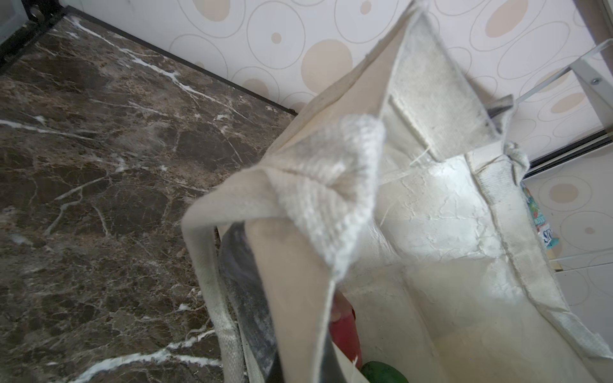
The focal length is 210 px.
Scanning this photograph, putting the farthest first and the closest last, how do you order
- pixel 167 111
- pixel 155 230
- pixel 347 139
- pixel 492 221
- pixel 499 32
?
pixel 499 32 → pixel 167 111 → pixel 155 230 → pixel 492 221 → pixel 347 139

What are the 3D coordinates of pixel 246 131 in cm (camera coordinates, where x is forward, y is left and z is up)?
(38.1, 10.1, 10.0)

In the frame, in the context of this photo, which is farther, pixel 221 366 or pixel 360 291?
pixel 360 291

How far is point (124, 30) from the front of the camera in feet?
1.187

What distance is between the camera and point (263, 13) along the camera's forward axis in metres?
0.354

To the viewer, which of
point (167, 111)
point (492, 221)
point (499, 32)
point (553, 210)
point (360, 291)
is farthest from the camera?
point (553, 210)

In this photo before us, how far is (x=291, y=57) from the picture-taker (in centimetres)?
41.3

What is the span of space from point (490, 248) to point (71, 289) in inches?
16.61

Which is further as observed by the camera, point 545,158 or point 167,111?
point 545,158

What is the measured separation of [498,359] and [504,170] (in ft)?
0.543

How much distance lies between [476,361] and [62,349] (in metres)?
0.379

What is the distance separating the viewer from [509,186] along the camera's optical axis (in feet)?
0.626

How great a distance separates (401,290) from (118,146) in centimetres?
40.5

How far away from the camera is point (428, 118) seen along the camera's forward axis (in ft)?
0.338

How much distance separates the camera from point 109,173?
0.818 ft

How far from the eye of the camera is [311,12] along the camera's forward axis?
357 millimetres

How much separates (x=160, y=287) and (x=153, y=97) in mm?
255

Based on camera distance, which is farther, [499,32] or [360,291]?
[499,32]

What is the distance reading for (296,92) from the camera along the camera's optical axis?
47.3 cm

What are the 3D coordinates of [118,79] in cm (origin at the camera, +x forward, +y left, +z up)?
(30.3, 26.2, 14.9)

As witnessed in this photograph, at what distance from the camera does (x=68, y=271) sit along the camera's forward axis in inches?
7.84

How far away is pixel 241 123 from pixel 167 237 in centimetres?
21.7

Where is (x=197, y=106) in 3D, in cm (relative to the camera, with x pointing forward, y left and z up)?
(35.2, 17.4, 13.1)
